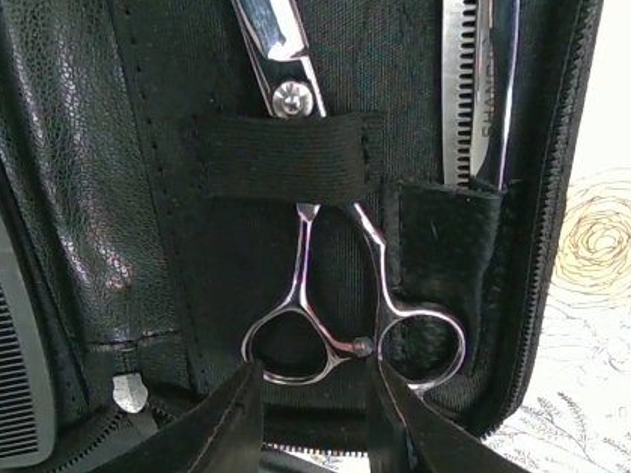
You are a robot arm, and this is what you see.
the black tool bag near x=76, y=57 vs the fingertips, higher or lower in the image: higher
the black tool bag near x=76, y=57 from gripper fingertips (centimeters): 9
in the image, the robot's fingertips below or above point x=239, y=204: below
